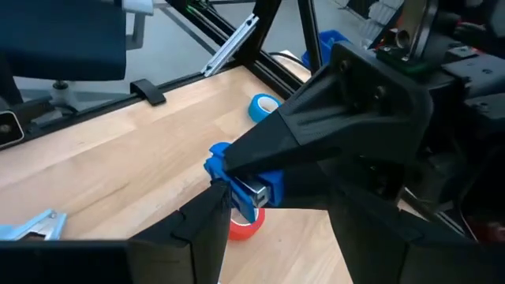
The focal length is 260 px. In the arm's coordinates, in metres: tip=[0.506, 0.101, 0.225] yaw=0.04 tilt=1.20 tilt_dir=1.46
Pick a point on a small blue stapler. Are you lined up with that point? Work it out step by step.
Small blue stapler: pixel (241, 185)
Going straight down, the gripper lands at: (278, 187)
Error right in the picture ≈ -0.016 m
Error up in the picture ≈ 0.000 m
Picture right, in the arm's axes = (cos(yaw), sin(yaw)) = (cos(0.04), sin(0.04)) = (0.999, 0.040)
Picture up, in the arm's axes = (-sin(yaw), cos(yaw)) = (-0.040, 0.999)
Move = error right × picture right + error up × picture up = -0.016 × (0.999, 0.040) + 0.000 × (-0.040, 0.999) = (-0.016, -0.001) m
Target = tip + move = (0.506, 0.101) + (-0.016, -0.001) = (0.490, 0.100) m
Length of the move = √((-0.016)² + (-0.001)²) = 0.016 m
Lined up (within 0.02 m)? 0.016 < 0.02, so yes
